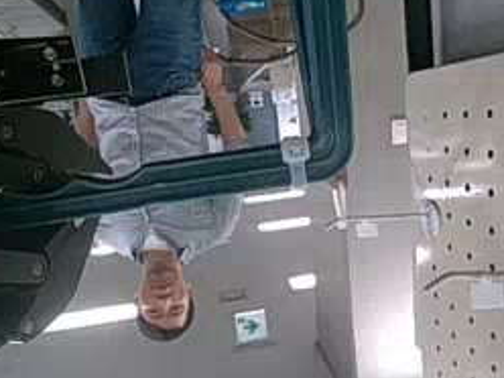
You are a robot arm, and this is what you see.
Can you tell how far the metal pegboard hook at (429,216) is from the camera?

41.5 centimeters

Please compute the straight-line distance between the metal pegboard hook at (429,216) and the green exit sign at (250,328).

326.0 centimeters

